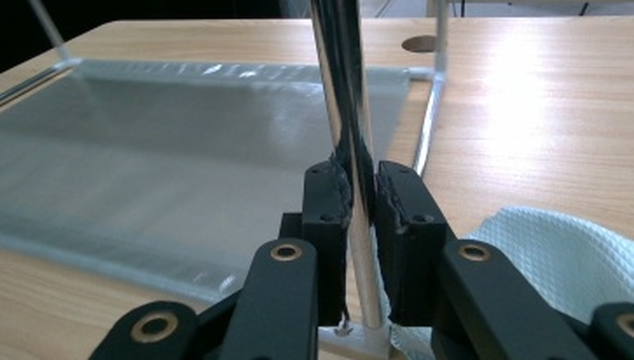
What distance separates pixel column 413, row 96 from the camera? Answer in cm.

32.9 centimetres.

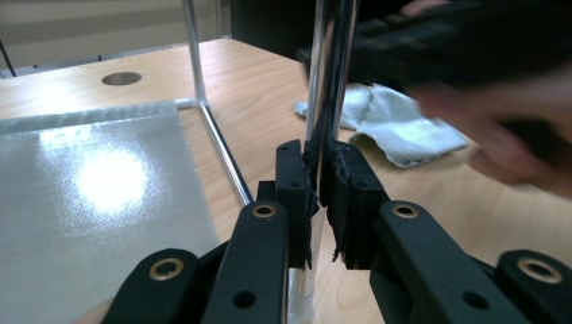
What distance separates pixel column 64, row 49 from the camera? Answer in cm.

127.7 centimetres.

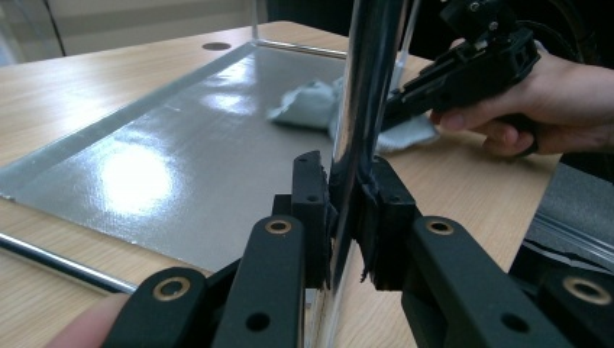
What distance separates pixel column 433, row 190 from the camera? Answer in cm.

26.1 centimetres.

